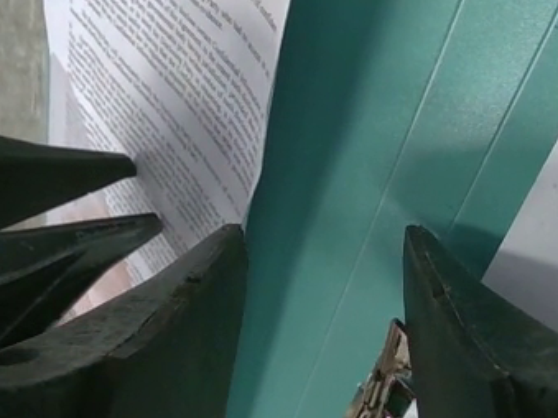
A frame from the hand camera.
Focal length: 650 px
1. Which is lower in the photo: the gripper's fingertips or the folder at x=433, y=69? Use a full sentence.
The gripper's fingertips are lower in the photo.
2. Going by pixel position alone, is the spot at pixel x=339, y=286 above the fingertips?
No.
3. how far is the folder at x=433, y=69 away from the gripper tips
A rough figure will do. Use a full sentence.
The folder at x=433, y=69 lies roughly 5 centimetres from the fingertips.
